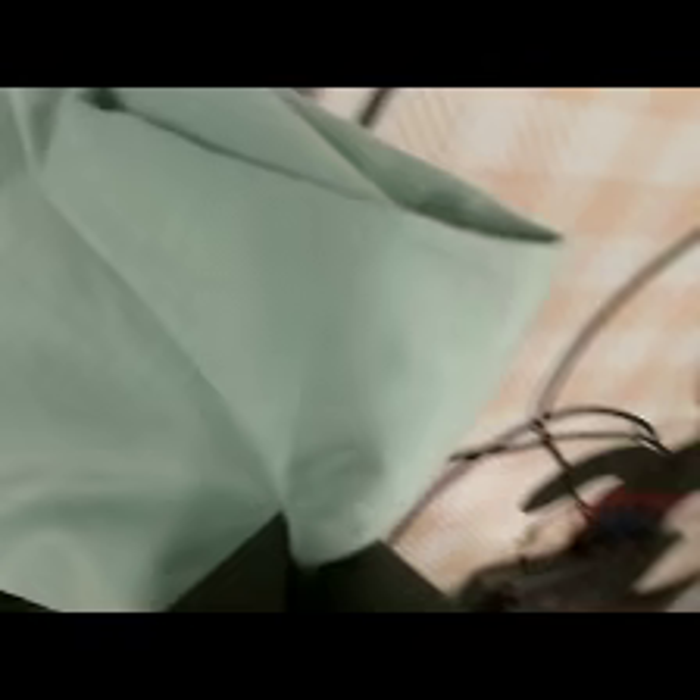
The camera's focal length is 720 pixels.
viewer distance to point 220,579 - 145 mm.
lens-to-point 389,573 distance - 150 mm.
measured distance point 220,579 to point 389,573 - 35 mm.
